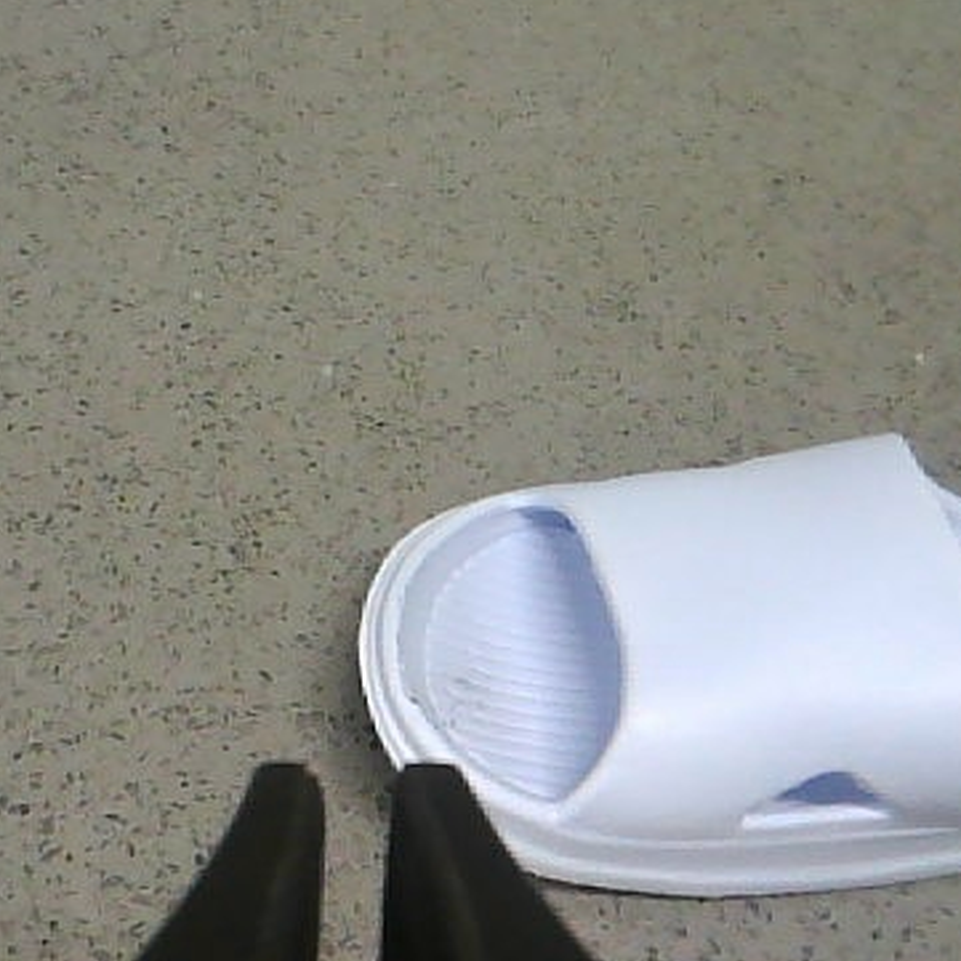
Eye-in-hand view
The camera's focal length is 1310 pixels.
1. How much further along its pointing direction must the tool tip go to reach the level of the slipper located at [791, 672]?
12.9 cm more.
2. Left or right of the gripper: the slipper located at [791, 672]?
From what I can see, right.
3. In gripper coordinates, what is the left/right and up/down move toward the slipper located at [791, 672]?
Shift 8.6 cm to the right and 5.3 cm down.
